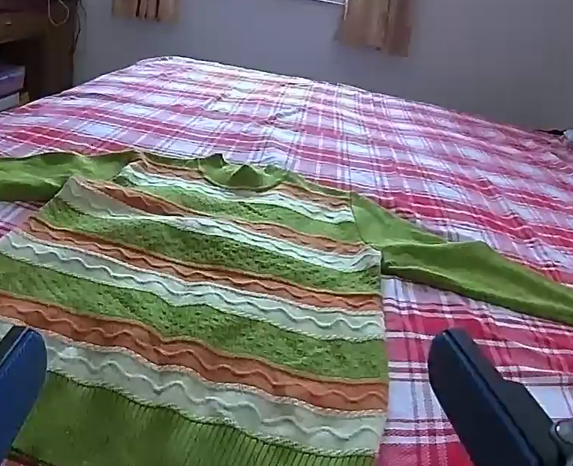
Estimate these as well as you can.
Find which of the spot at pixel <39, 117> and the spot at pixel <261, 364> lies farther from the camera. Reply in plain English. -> The spot at pixel <39, 117>, I'd say.
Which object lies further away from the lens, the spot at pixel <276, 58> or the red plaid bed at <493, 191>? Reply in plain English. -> The spot at pixel <276, 58> is deeper.
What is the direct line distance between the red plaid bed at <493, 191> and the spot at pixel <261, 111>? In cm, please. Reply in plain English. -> Roughly 58.4 cm in a straight line.
